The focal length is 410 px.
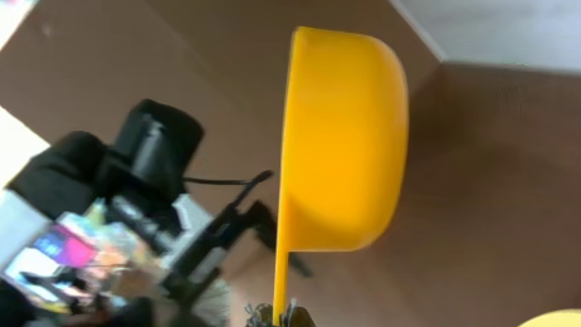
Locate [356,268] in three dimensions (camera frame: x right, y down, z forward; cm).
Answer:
(11.4, 18.1, 70.0)

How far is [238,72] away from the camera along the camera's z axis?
0.969 meters

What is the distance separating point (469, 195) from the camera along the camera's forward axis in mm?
614

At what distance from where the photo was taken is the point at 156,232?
37.5cm

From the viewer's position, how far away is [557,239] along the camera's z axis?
455mm

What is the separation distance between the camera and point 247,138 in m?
1.015

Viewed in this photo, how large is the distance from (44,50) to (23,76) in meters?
0.075

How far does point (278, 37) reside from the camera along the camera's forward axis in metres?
0.959

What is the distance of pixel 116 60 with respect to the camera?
3.039 ft

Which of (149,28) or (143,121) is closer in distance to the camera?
(143,121)

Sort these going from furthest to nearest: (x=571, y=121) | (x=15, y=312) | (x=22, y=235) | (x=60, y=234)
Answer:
(x=60, y=234) > (x=571, y=121) > (x=15, y=312) > (x=22, y=235)

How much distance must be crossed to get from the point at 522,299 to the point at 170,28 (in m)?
0.844

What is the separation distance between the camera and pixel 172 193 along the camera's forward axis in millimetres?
385

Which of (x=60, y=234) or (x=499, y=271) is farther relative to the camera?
(x=60, y=234)

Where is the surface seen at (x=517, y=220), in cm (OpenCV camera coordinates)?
(28.7, 7.3, 51.5)

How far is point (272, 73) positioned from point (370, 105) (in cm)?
90.5

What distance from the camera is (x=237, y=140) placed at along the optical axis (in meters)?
1.013

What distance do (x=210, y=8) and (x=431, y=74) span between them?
54.8 cm

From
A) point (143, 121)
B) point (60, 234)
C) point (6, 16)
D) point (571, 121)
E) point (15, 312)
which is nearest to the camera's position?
point (143, 121)

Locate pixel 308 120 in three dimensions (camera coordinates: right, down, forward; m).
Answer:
(0.004, -0.010, 0.096)

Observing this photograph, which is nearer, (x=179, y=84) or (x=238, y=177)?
(x=179, y=84)

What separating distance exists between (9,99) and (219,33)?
49.6 cm

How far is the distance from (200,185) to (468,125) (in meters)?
0.626
